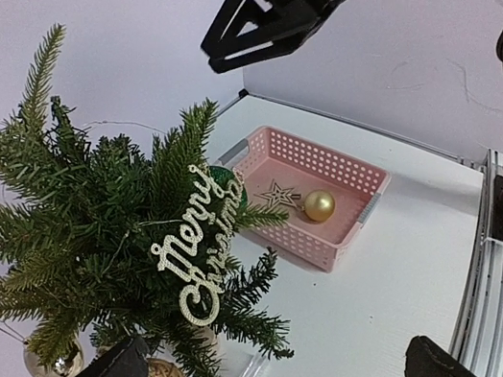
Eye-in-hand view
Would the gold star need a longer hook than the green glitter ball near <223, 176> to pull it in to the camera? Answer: yes
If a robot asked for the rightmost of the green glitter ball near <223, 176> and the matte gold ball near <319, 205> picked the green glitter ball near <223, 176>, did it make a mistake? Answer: yes
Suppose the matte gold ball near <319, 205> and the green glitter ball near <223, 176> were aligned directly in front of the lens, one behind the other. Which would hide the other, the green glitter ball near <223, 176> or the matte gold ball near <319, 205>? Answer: the green glitter ball
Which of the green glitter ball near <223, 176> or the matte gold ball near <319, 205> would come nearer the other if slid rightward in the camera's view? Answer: the green glitter ball
